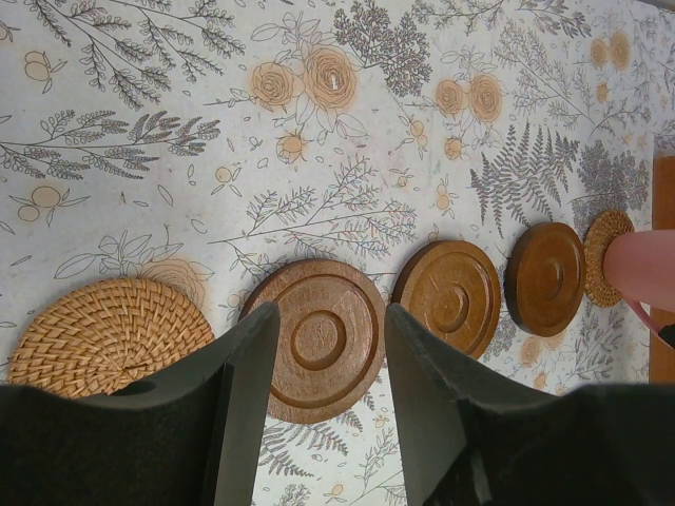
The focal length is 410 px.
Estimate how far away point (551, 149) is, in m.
0.385
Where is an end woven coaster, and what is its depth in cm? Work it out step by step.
Position in the image: (604, 258)
Edge pixels: (596, 303), (613, 210)
Span in the image = √((613 − 596)² + (303 − 210)²) = 95 px
Real span ≈ 10.2 cm
Distance = focal length × real span ÷ span in the image = 410 × 10.2 ÷ 95 = 44.0 cm
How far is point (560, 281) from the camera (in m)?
0.395
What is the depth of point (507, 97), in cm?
35.1
